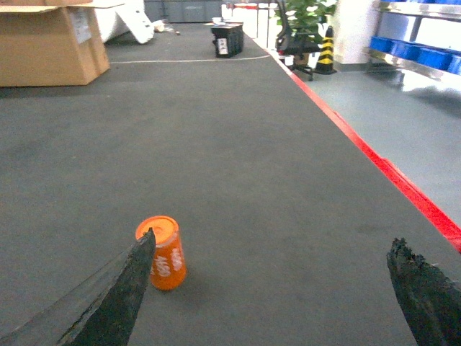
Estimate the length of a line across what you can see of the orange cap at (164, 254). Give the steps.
Physical size: about 9.0 cm
Opposite edges: (152, 217), (175, 287)
Size in pixels = sqrt((175 - 152)^2 + (287 - 217)^2) = 74 px
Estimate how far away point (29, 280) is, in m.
0.360
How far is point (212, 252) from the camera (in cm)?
39.5
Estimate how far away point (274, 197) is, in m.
0.497
